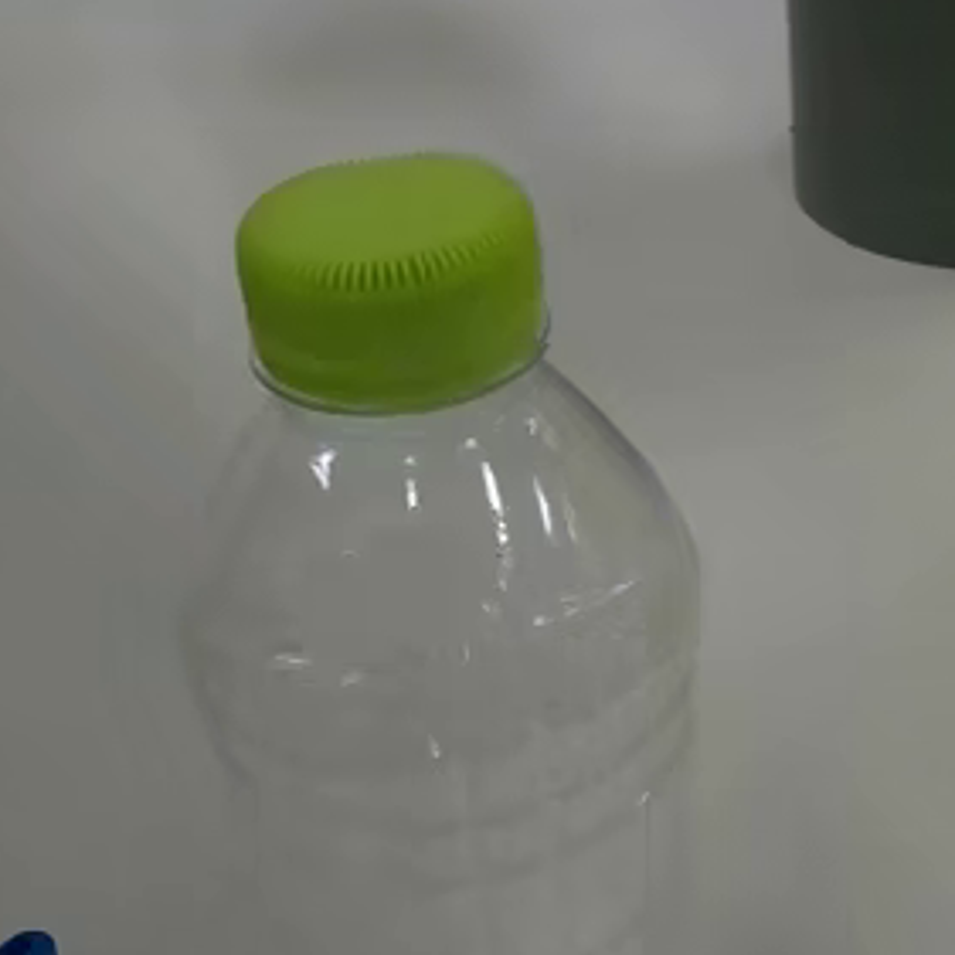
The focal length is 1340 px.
To get the lime cap at (412,276) onto the bottle, is the required image direction down or up? Return JSON.
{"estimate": "down"}
For grasp planning: is the width of the lime cap at (412,276) more than 7 cm? Return JSON.
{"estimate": false}
